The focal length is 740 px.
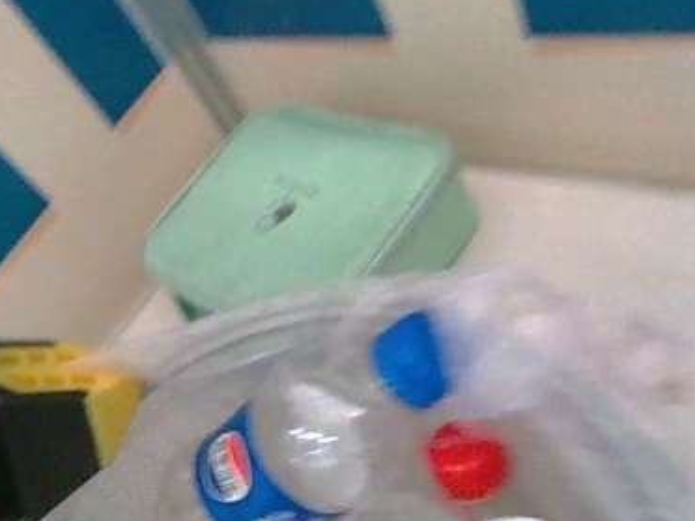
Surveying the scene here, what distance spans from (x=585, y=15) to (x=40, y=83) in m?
0.497

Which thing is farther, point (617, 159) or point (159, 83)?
point (159, 83)

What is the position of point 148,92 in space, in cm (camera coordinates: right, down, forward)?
(-22.4, -18.9, 81.5)

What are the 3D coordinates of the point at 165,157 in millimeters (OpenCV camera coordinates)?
(-214, -121, 849)

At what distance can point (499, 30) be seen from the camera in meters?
0.608

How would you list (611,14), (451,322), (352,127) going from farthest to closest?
(352,127) > (611,14) > (451,322)

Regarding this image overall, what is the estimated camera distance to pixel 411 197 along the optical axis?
1.951 ft

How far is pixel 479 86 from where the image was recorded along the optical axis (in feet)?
2.193

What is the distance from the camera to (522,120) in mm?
673

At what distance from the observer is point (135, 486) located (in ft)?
1.021

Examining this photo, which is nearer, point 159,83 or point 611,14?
point 611,14

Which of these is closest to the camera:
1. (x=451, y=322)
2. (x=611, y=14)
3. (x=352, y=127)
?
(x=451, y=322)

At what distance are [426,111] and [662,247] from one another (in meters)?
0.252

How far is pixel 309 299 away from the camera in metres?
0.291

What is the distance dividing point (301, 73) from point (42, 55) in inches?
10.43

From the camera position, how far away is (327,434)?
0.266 metres

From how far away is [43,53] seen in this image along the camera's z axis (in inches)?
27.81

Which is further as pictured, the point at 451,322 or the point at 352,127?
the point at 352,127

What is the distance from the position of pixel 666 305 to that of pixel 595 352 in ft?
1.121

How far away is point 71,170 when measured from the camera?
0.756 m

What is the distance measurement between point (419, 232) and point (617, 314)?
6.16 inches

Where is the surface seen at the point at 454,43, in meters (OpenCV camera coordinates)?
(0.087, -0.180, 0.643)

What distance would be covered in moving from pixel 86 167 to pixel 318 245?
317 millimetres
